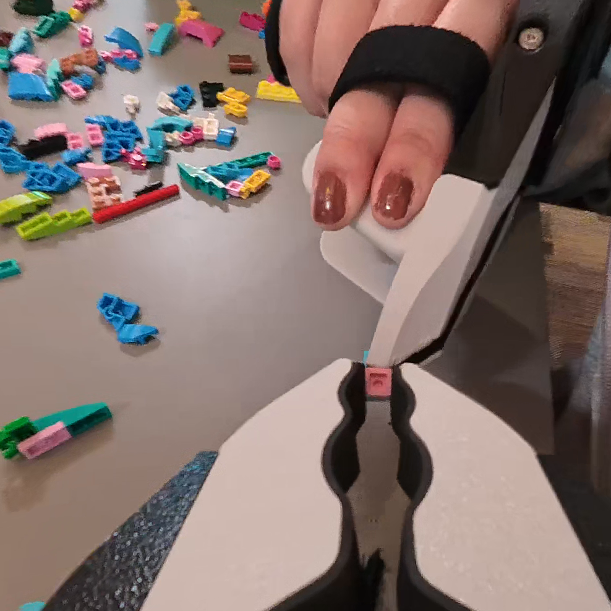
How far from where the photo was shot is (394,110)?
0.148m

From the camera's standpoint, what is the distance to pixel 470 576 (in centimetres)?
6.2

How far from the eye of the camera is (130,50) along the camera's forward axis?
40.6cm

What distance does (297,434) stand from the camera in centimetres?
9.8

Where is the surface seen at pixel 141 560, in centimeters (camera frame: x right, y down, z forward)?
(-2.4, 3.8, 7.1)

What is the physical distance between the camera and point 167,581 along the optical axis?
67mm

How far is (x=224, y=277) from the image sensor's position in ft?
0.861

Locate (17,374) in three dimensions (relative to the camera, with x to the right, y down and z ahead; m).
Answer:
(-0.115, 0.033, 0.222)

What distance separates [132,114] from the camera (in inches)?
14.13

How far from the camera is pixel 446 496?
0.253 ft

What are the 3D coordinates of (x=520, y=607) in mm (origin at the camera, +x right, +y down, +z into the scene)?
(29, 41, 56)

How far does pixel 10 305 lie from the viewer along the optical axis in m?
0.248
